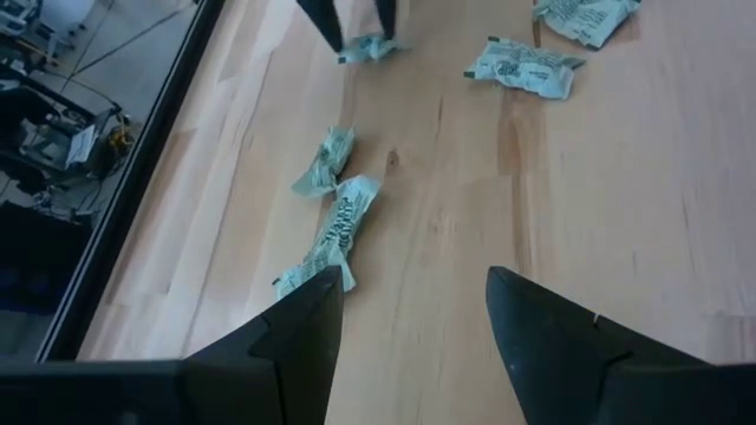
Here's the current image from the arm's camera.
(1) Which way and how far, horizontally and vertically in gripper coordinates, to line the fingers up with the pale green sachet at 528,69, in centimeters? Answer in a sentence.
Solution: The alignment correction needed for the pale green sachet at 528,69 in the gripper's frame is 6.3 cm to the right and 6.0 cm up.
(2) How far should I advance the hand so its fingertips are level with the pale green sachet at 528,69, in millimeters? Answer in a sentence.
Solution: Along the tool axis, the pale green sachet at 528,69 sits beyond the tool tip by 108 mm.
